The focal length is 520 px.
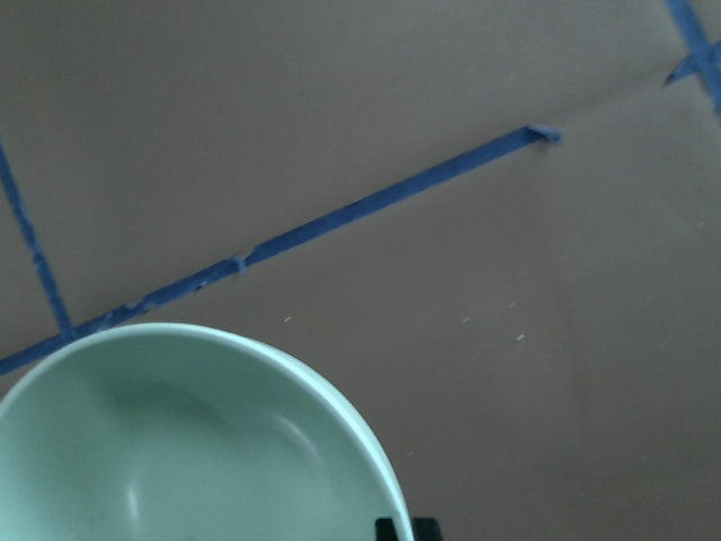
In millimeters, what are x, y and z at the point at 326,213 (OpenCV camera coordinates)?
(-20, -31, 296)

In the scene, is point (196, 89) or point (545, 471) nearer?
point (545, 471)

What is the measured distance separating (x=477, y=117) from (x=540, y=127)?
3.3 cm

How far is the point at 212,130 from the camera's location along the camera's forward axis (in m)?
0.309

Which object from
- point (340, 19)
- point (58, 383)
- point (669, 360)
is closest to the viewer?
point (58, 383)

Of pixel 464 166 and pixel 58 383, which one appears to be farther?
pixel 464 166

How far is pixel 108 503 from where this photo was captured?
199 millimetres

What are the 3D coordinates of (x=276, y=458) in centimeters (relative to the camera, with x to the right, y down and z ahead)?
(-3.2, 7.2, 19.7)

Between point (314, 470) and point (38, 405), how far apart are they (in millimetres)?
104

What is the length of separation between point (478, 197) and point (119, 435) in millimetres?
202

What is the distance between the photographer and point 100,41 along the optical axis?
32.1 centimetres

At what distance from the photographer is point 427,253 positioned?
11.26 inches

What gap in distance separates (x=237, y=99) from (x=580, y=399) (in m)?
0.254

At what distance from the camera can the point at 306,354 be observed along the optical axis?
30.1 cm

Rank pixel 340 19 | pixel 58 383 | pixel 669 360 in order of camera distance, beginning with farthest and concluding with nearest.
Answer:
pixel 340 19 > pixel 669 360 > pixel 58 383

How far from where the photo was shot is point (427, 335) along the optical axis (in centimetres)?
28.7

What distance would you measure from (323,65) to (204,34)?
0.077 meters

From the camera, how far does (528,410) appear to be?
278 mm

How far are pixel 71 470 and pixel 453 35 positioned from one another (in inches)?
10.66

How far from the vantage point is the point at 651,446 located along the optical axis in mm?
266

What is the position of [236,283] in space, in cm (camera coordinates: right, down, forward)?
(-7.5, 0.9, 30.9)

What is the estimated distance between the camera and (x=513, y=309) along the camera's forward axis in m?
0.278

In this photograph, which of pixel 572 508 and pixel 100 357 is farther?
pixel 572 508
